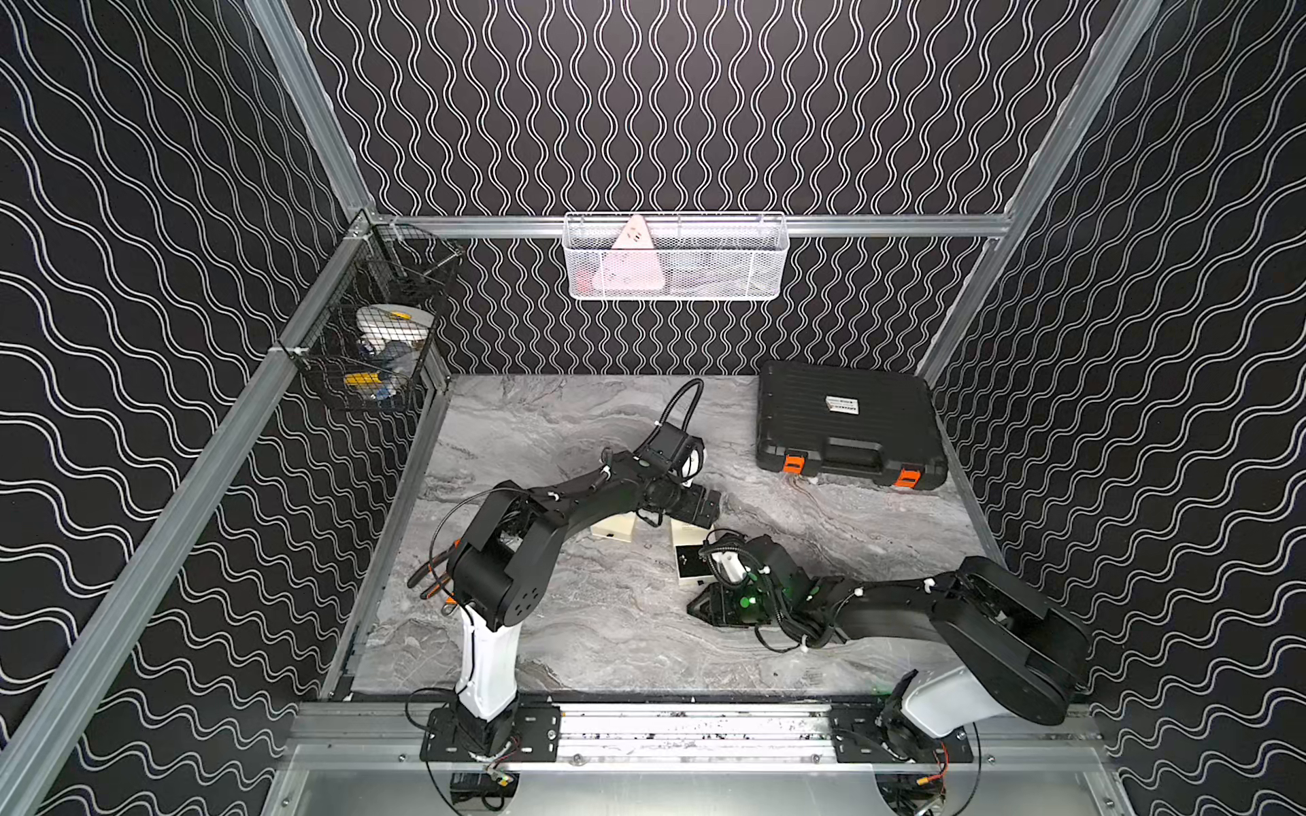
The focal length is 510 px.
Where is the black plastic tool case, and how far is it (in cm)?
(812, 420), 106.5 cm
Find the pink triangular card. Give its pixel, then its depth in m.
(634, 264), 0.878 m
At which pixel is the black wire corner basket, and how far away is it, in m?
(365, 340), 0.845 m
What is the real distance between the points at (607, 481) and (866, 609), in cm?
33.9
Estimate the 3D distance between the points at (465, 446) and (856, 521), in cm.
82.8
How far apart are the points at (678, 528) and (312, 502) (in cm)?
60.8
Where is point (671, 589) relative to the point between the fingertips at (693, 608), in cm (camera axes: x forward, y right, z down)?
3.4, -3.6, -2.3
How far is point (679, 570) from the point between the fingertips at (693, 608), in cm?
6.8
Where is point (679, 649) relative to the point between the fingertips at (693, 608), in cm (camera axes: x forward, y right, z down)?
-2.7, -2.6, 5.8
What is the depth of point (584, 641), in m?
0.849
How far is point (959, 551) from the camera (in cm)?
95.2
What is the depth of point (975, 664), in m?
0.463
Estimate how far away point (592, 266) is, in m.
0.887
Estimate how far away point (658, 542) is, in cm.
96.2
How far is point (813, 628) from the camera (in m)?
0.663
